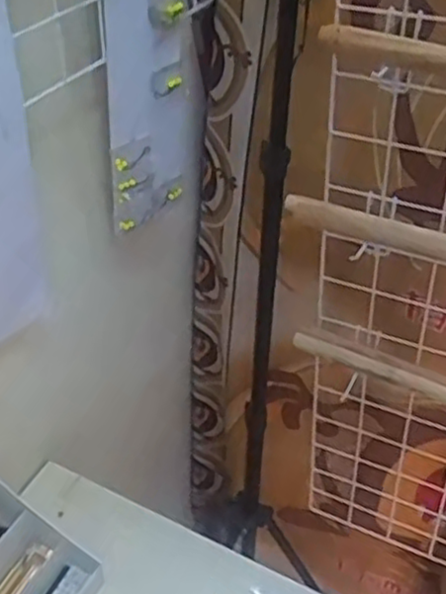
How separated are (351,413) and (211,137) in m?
0.392

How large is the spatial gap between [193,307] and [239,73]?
1.273 ft

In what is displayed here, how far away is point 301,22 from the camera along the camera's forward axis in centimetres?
63.0

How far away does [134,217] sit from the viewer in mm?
785

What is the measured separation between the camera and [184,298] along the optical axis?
42.24 inches

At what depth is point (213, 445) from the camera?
4.134 feet

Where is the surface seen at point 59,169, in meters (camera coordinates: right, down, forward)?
(-0.172, -0.135, 0.750)

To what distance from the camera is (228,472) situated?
1286 millimetres

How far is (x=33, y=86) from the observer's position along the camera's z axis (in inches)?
24.26

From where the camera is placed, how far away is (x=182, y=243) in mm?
992

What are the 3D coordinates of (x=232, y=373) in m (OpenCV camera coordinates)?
(0.014, 0.116, 1.109)

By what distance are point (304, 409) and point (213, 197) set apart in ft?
1.278

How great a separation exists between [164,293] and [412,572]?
655 millimetres

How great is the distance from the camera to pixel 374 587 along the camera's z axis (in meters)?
1.299

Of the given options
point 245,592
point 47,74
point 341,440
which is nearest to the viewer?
point 47,74

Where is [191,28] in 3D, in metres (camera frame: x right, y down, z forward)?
(-0.037, -0.314, 0.828)

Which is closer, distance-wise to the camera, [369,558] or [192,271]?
[192,271]

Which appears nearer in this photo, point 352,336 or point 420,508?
point 352,336

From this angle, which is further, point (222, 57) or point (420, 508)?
point (420, 508)

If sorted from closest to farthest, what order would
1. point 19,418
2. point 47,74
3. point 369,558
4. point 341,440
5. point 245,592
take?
point 47,74 → point 245,592 → point 19,418 → point 341,440 → point 369,558

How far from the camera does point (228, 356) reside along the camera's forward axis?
3.563 feet

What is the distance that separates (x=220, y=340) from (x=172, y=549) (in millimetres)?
403

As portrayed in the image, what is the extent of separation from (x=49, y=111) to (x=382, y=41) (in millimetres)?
328
